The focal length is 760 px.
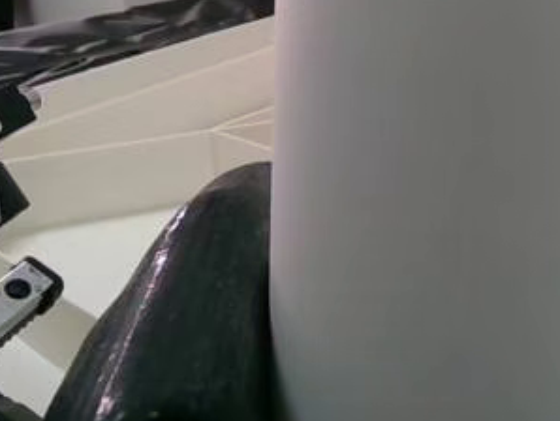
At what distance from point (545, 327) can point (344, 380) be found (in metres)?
0.02

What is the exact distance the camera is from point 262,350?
6.6 centimetres

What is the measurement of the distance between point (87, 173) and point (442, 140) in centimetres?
30.2

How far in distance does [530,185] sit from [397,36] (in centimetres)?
1.5

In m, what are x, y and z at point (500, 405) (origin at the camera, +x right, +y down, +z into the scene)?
(0.017, 0.015, 0.058)

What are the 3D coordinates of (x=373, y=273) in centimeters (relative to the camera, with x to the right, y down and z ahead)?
(0.7, 0.5, 5.7)

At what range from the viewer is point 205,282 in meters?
0.07

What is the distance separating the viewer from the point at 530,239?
54mm

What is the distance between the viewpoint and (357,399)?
0.06m

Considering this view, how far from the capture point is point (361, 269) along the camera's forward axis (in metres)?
0.06

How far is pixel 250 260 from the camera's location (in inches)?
2.69

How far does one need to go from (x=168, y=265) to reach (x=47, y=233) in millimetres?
278

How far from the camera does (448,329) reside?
57mm

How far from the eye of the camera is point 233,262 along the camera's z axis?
6.8cm

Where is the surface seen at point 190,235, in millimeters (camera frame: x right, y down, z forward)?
(-8, 2, 71)

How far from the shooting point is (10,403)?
19.2cm

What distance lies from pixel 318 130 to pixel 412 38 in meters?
0.01
